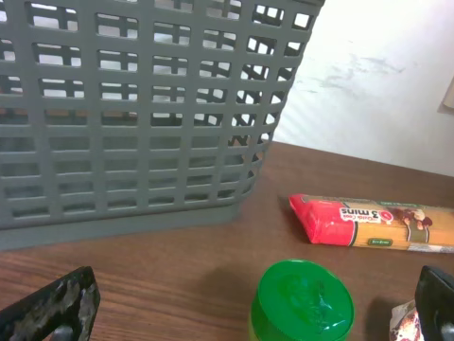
I'd like to know the vertical offset, gripper frame, from my fingers' line to the green-lidded jar.
0.088 m down

Looking down the gripper's axis, how far ahead of the tips is the orange spaghetti packet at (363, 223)?
0.244 m

Figure out whether the green-lidded jar lies left or right of the hand.
right

distance left right from fingers to the orange spaghetti packet?
0.126 m right

how much further does the gripper need to advance to be level with the green-lidded jar
0.067 m

